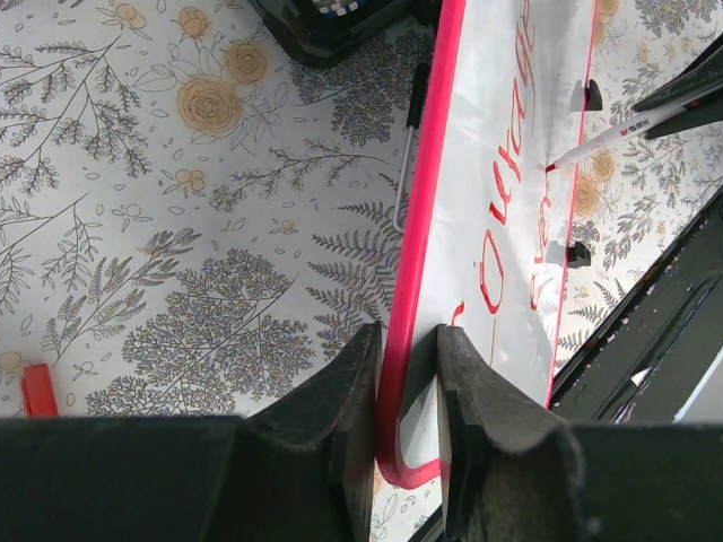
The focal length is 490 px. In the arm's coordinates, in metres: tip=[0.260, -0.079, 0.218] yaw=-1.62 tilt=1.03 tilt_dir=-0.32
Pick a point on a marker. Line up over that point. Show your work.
Marker: pixel (629, 129)
Where the gripper would land: (414, 337)
Offset right in the image ~ 0.148 m
Offset up in the image ~ 0.110 m
Image right, in the arm's axes = (cos(yaw), sin(yaw)) = (cos(-1.62), sin(-1.62)) = (-0.049, -0.999)
Image up, in the arm's axes = (-sin(yaw), cos(yaw)) = (0.999, -0.049)
Move = offset right * image right + offset up * image up = 0.148 * (-0.049, -0.999) + 0.110 * (0.999, -0.049) = (0.103, -0.153) m
Target = tip + move = (0.260, -0.079) + (0.103, -0.153) = (0.363, -0.232) m
Length of the move = sqrt(0.103**2 + (-0.153)**2) = 0.184 m
Lined up before moving (within 0.02 m)? 0.184 >= 0.02, so no
